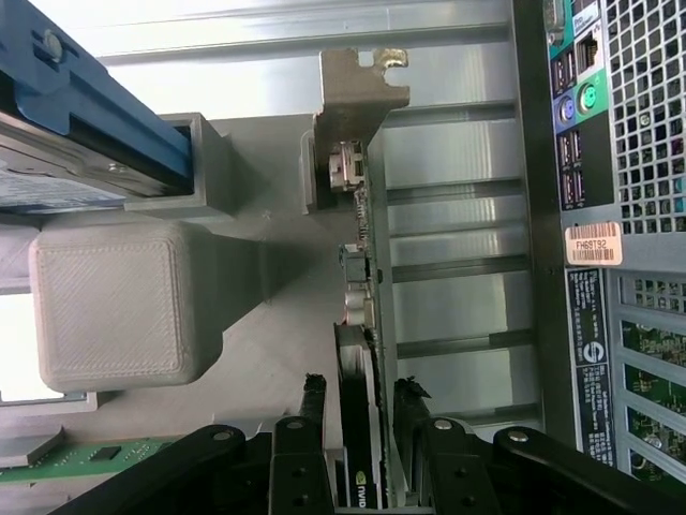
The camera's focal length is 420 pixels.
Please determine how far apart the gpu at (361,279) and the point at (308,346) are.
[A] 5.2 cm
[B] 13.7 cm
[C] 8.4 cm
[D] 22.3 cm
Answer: [C] 8.4 cm
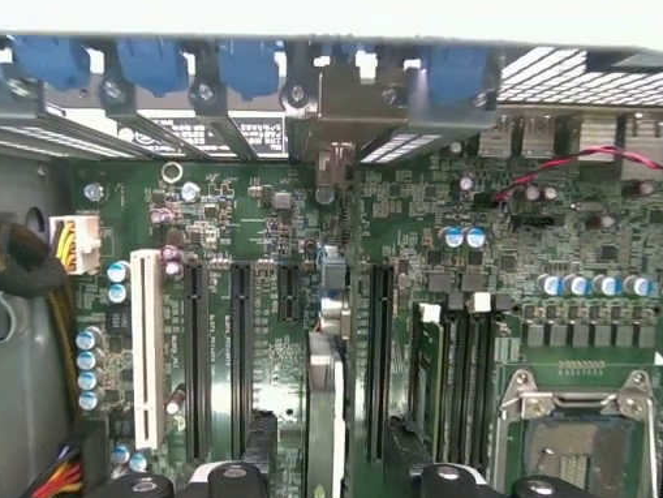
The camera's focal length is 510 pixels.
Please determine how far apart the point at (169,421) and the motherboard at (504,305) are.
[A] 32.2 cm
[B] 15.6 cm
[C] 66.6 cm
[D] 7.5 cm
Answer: [B] 15.6 cm
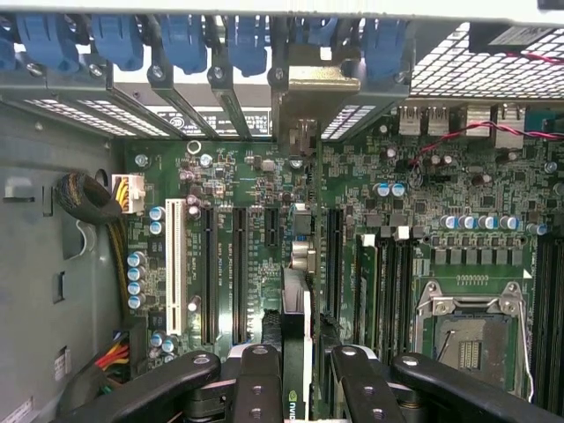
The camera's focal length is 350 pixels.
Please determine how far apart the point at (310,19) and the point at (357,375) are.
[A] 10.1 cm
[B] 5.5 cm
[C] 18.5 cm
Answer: [A] 10.1 cm
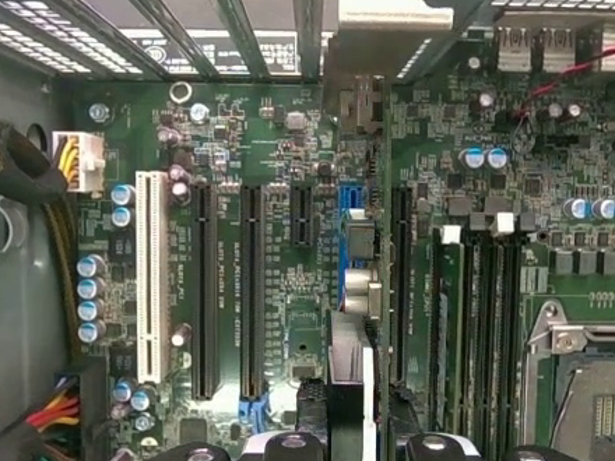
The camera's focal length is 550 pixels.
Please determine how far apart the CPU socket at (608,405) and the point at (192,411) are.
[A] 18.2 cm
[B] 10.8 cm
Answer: [A] 18.2 cm
